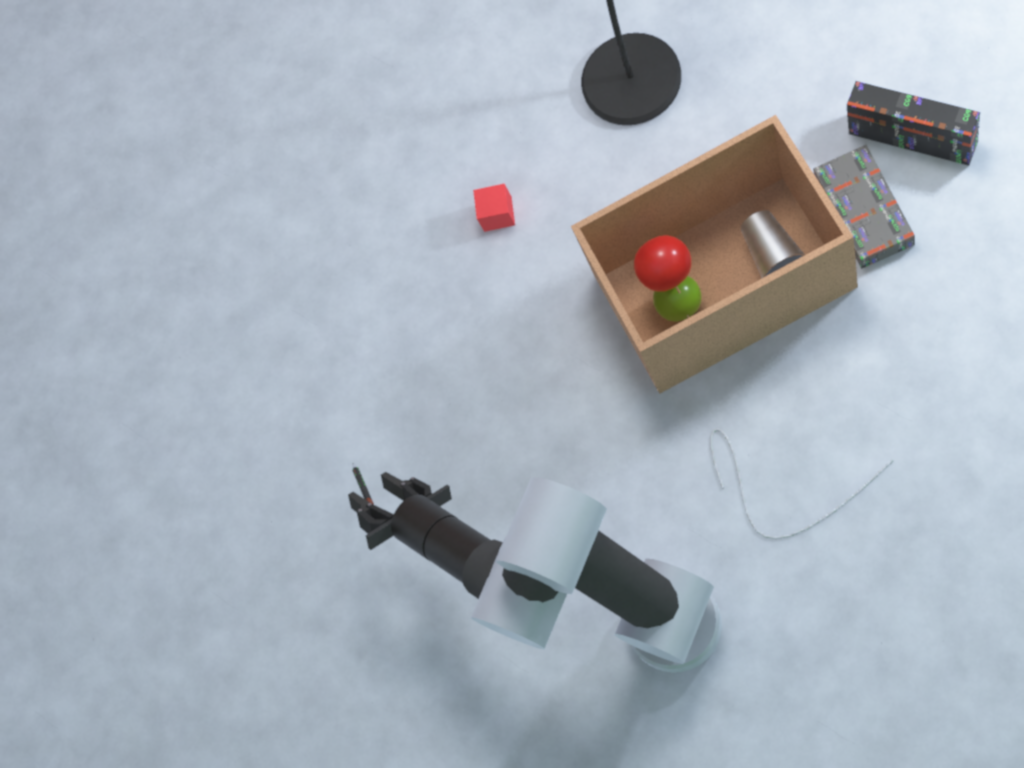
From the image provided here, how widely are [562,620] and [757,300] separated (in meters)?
0.485

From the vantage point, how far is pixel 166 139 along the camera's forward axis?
256.3 cm

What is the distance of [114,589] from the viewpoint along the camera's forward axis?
2.344m

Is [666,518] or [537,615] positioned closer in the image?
[537,615]

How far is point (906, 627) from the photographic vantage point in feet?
6.841

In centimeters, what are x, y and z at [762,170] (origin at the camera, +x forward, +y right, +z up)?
(226.1, 33.7, 28.8)

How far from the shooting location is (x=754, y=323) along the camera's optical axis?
86.09 inches

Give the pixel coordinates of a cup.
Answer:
(769, 243)

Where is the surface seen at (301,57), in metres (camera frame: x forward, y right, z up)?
(2.555, -0.320, 0.497)

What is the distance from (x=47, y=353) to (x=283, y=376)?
0.379 m

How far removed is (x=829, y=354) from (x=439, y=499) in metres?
0.558

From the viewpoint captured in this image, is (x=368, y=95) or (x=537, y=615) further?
(x=368, y=95)

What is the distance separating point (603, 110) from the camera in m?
2.390

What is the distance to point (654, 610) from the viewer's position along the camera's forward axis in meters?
1.984

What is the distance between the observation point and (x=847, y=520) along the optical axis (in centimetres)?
214.4

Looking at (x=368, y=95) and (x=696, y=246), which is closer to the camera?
(x=696, y=246)

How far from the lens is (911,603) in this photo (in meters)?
2.093

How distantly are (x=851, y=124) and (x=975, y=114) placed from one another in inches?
6.73
